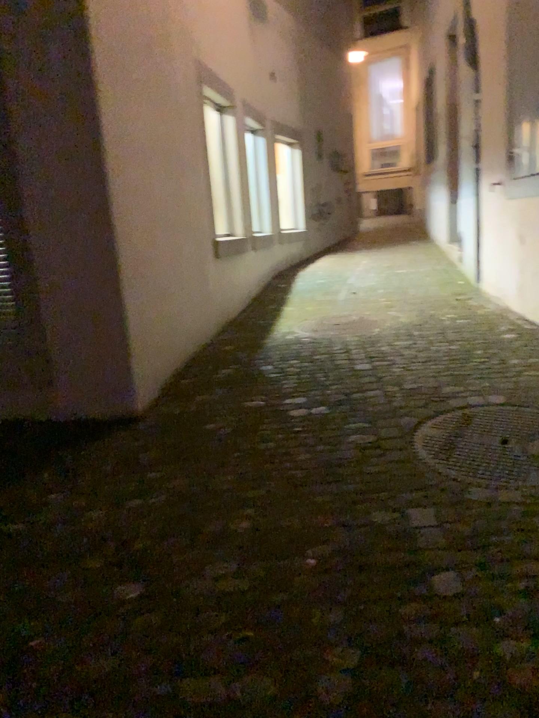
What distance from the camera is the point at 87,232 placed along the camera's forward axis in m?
3.02

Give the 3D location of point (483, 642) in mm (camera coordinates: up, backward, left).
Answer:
(-729, -1487, -536)

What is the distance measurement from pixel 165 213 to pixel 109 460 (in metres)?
1.66

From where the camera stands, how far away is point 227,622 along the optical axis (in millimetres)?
1651

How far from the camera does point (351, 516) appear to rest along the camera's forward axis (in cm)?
208

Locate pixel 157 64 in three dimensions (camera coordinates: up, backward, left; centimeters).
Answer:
(176, -364, 68)

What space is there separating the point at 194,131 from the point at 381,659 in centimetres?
369

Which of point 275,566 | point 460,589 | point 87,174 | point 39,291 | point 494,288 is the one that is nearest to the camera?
point 460,589

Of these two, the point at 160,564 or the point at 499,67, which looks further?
the point at 499,67

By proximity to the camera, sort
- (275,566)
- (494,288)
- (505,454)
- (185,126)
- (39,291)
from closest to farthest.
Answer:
(275,566)
(505,454)
(39,291)
(185,126)
(494,288)

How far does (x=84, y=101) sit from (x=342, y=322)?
7.99 feet

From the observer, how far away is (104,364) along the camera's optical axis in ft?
10.4

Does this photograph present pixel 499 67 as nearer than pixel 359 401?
No

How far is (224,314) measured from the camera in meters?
4.95

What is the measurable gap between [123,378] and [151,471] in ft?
2.34

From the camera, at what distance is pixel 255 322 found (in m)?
4.86

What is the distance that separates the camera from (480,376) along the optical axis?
316 centimetres

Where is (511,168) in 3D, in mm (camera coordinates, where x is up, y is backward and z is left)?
(1266, -4117, -1679)

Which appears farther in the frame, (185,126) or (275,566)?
(185,126)

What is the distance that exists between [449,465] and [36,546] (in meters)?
1.58

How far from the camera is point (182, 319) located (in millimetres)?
3949

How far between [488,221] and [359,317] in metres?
1.30

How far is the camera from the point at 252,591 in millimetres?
1749
